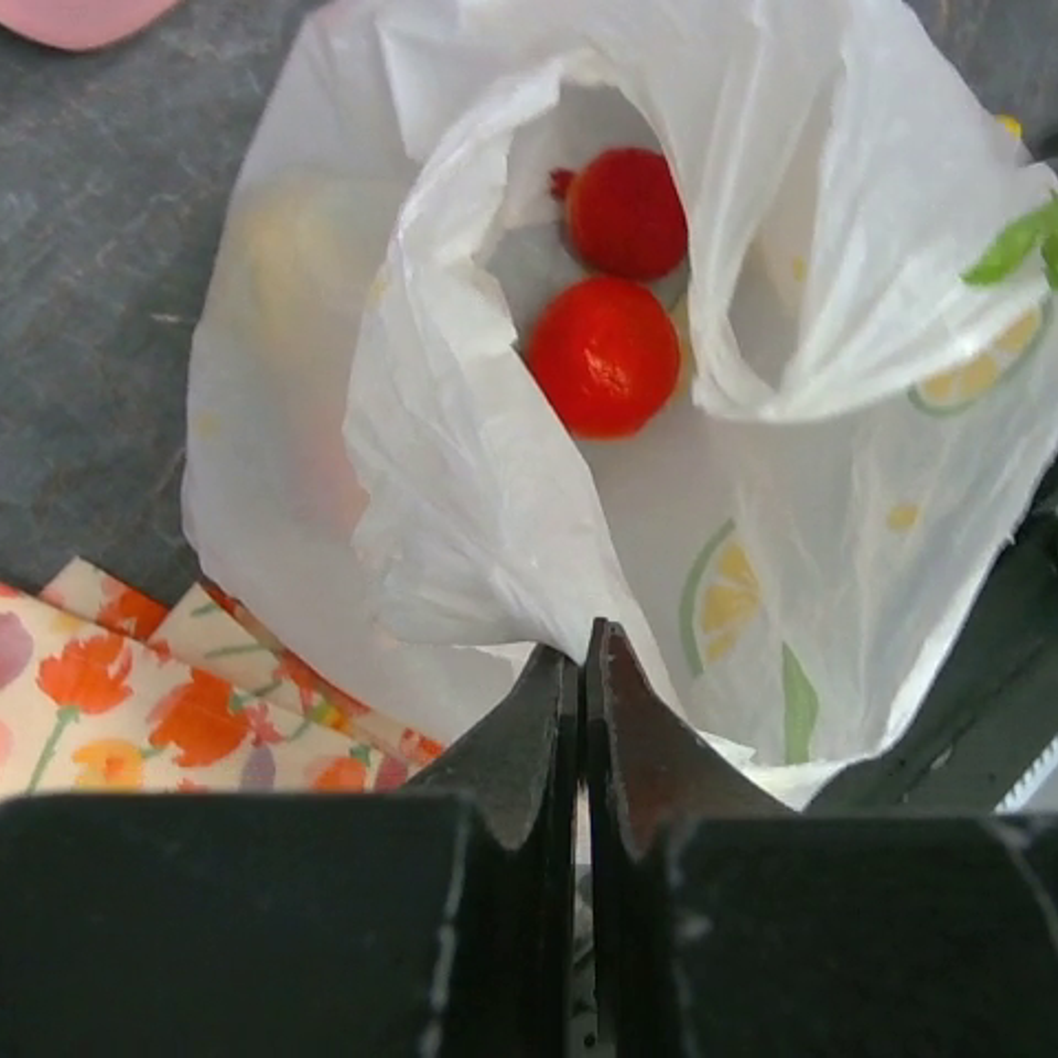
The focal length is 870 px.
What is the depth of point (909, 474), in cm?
31.2
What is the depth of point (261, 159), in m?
0.402
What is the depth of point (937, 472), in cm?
30.5
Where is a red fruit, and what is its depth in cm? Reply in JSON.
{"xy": [605, 347], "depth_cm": 41.2}
